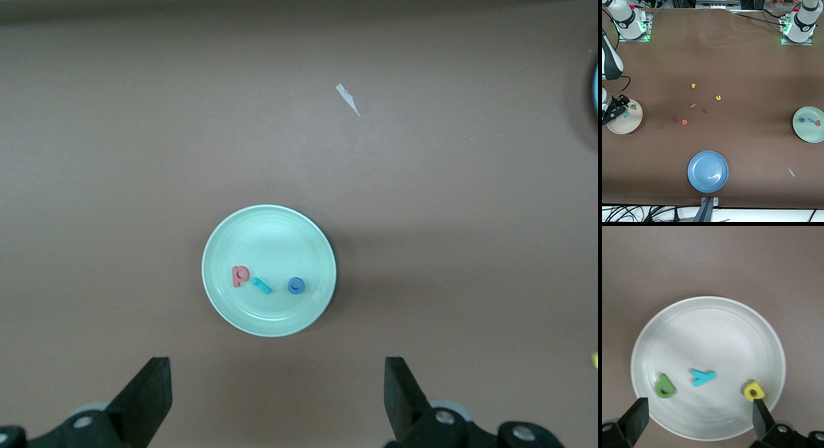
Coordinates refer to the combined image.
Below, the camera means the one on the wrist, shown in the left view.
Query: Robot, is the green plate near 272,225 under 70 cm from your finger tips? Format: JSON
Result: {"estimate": true}
